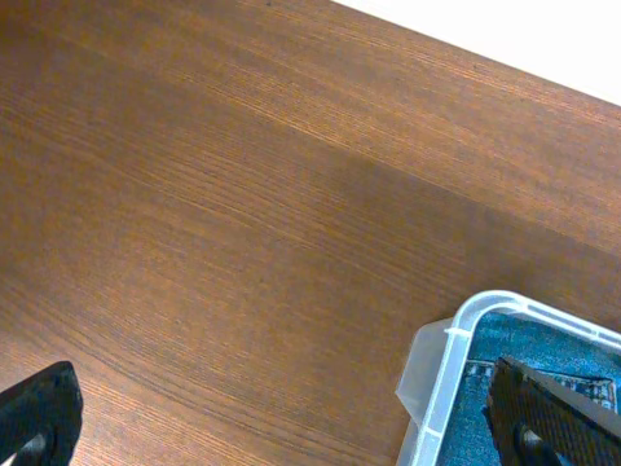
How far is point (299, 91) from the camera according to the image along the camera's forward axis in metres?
0.414

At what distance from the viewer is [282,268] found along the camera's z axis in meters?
0.379

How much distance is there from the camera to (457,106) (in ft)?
1.375

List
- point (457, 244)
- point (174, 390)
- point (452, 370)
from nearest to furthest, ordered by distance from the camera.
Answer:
point (452, 370) < point (174, 390) < point (457, 244)

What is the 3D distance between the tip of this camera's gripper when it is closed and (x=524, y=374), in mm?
50

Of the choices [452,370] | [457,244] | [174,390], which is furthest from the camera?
[457,244]

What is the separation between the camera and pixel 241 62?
41.6 cm

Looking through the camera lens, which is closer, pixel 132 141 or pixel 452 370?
pixel 452 370

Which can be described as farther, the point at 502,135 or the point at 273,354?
the point at 502,135

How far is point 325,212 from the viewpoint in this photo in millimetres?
391

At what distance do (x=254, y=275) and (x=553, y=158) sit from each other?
1.004ft

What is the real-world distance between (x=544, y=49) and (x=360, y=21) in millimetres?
175

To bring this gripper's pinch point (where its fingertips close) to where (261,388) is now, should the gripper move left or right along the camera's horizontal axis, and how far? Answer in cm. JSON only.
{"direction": "left", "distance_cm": 3.6}

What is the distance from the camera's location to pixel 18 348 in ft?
1.155

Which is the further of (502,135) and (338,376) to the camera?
(502,135)

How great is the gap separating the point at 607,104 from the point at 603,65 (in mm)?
52

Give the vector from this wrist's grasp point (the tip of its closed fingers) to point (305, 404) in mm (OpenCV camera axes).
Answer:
(2, 112, 263)

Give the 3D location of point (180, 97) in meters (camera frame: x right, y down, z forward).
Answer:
(-0.128, -0.133, 0.406)

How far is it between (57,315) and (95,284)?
42 mm

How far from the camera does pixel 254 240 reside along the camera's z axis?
38.3 cm

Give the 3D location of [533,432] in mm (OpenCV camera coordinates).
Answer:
(42, 38, 81)

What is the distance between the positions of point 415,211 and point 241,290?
0.578 feet

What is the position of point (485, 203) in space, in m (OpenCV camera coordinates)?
(0.163, -0.027, 0.401)

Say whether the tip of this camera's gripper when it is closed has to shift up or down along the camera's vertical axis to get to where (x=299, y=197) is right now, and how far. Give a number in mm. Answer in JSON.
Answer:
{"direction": "up", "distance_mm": 67}

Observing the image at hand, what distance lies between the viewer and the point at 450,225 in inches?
15.56

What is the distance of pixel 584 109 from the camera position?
0.426m

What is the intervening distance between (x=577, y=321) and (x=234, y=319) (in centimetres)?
25.2
